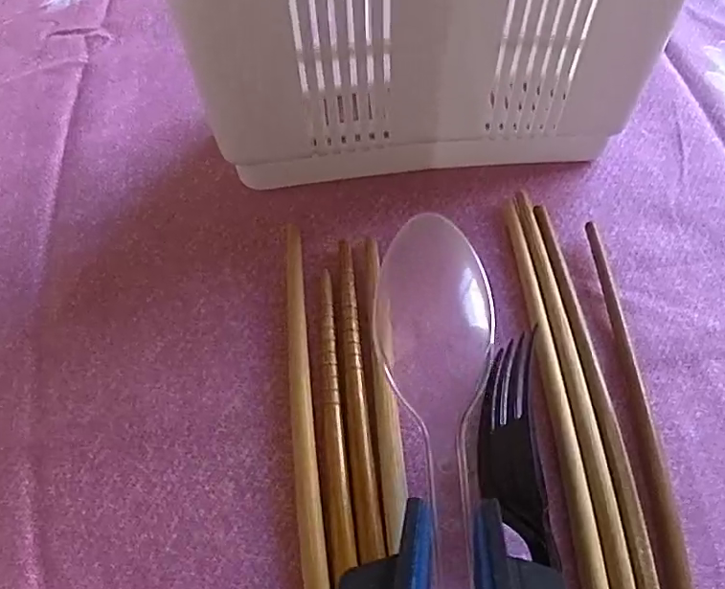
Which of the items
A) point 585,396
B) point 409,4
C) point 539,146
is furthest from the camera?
point 539,146

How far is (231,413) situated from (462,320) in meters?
0.071

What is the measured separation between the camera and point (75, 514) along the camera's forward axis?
0.503 feet

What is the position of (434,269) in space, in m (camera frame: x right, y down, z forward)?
(0.021, -0.007, 0.172)

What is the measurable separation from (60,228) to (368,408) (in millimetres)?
136

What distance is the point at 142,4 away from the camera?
0.270 meters

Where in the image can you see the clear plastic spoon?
[436, 323]

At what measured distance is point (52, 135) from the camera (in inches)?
8.95

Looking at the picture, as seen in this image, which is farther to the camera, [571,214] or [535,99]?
[571,214]

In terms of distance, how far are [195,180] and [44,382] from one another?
87mm

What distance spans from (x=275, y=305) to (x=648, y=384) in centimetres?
11.6

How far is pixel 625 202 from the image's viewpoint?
0.192 metres

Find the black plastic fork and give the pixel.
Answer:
(509,433)

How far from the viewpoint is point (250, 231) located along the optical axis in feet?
0.636

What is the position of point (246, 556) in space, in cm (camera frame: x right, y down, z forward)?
(-3.3, 6.9, 14.6)

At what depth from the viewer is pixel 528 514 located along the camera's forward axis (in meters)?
0.142

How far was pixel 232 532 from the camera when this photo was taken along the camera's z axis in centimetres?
14.9

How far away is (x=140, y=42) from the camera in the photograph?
0.252 metres

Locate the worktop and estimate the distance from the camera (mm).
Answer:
[24,371], 176 mm

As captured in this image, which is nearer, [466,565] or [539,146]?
[466,565]
